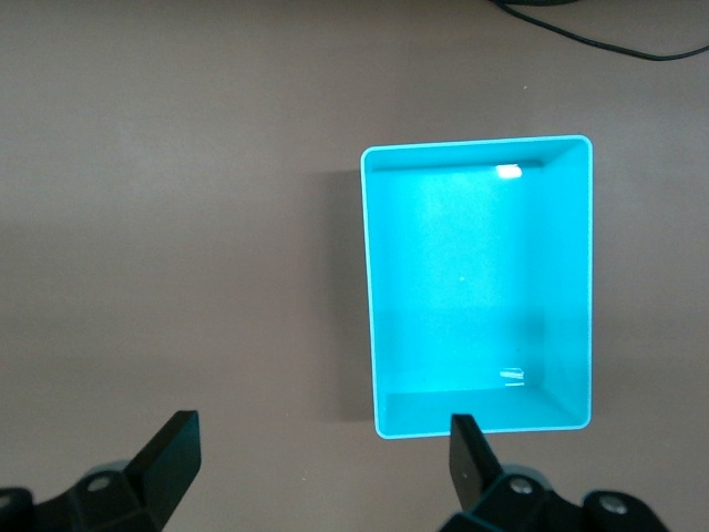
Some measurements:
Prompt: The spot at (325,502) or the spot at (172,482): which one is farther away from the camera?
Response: The spot at (325,502)

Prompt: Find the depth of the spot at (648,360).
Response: 22.1 in

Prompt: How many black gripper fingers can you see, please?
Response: Two gripper fingers.

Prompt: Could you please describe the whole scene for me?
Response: An empty, bright blue rectangular container sits on a plain greyish-brown surface. Black gripper fingers reach in from the bottom edge, and a dark cable runs across the top right corner.

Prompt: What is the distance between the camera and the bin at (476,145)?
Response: 16.8 in

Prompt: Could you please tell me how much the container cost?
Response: I can't tell what the container cost from a photo.

